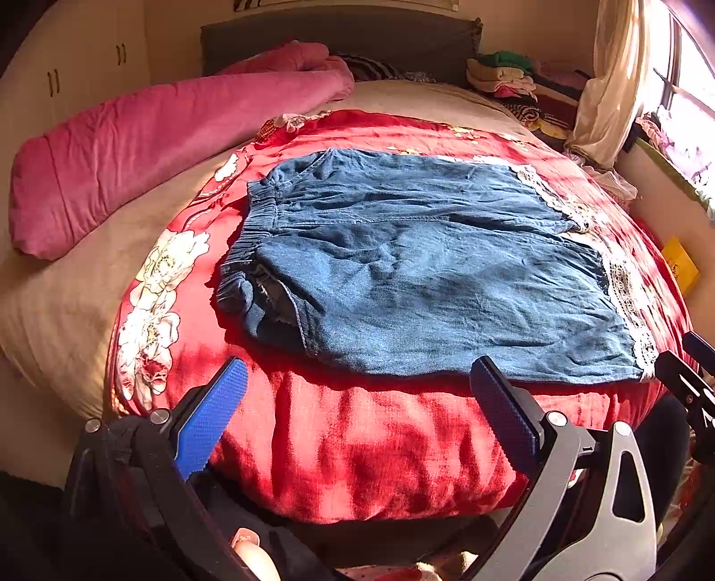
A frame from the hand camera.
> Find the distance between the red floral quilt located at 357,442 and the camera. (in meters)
0.167
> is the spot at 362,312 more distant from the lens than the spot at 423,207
No.
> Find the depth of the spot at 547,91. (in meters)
1.122
